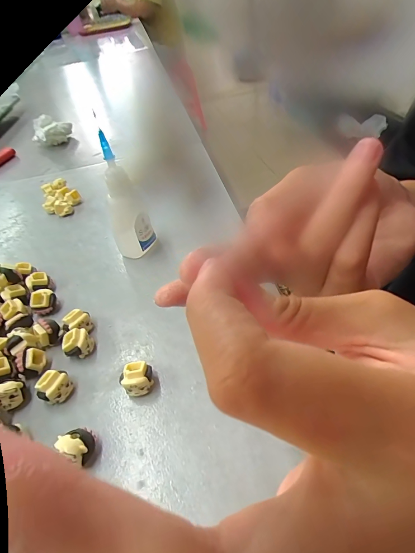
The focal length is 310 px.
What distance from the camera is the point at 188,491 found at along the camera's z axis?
5.18 inches

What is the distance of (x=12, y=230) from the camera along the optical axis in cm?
30.2

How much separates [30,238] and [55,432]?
0.629 ft

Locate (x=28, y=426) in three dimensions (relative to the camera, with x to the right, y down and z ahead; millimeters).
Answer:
(-91, 76, 159)

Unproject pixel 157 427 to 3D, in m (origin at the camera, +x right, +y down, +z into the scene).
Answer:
(-0.024, 0.074, 0.153)

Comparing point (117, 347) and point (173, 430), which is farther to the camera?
point (117, 347)

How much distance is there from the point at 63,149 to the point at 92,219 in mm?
223

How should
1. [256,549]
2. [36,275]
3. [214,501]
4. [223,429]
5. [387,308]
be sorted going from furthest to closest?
[36,275] > [223,429] > [214,501] > [387,308] > [256,549]

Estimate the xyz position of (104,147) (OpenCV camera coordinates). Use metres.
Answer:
(-0.065, -0.082, 0.199)

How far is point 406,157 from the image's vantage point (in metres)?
0.295

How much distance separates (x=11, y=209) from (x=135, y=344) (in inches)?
9.61

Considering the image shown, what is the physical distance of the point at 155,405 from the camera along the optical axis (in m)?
0.160

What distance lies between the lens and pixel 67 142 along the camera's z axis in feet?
1.553

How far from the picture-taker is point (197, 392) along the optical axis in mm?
162

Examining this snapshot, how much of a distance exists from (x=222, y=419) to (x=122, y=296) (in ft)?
0.368

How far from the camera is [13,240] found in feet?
0.944

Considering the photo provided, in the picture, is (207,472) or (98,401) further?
(98,401)

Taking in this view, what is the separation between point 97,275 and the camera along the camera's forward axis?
0.795 feet

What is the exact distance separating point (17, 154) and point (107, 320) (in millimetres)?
388

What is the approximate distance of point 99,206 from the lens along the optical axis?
1.022 ft

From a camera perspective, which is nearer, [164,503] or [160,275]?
[164,503]

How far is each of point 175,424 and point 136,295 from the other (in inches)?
3.74

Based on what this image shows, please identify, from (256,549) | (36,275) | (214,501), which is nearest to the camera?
(256,549)
